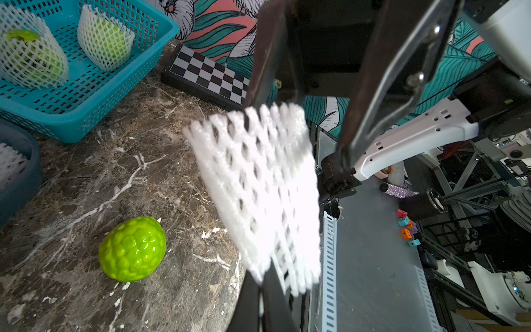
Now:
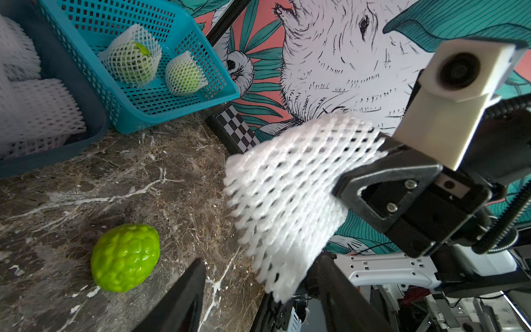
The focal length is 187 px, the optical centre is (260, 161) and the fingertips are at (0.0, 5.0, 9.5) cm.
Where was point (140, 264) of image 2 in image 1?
[144, 253]
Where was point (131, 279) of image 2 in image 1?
[144, 267]
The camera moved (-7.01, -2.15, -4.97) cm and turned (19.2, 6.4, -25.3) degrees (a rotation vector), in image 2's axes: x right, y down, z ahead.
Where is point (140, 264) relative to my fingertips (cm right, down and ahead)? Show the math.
In image 1: (144, 253)
Lens distortion: small
Corrected for the turn = (144, 253) rotated by (-19.2, -6.4, 25.3) degrees = (28, 271)
Shift in x = 28 - 140 = -112 px
Pixels from centre = 28 - 260 = -232 px
Depth = (focal length * move right - pixels from centre * move ahead) / shift = (187 * (-7.01) - (-232) * (-4.97)) / (-112) = (-1310.87 - 1153.04) / (-112) = -2463.91 / (-112) = 22.0 cm
Right of the camera: about -14.2 cm
Down from the camera: about 11.4 cm
From the fingertips = (right, down, depth) - fingertips = (-14.2, 11.4, 22.0) - (0.0, 5.0, 9.5) = (-14.2, 6.4, 12.5) cm
Would closing now pinch that exact spot? no
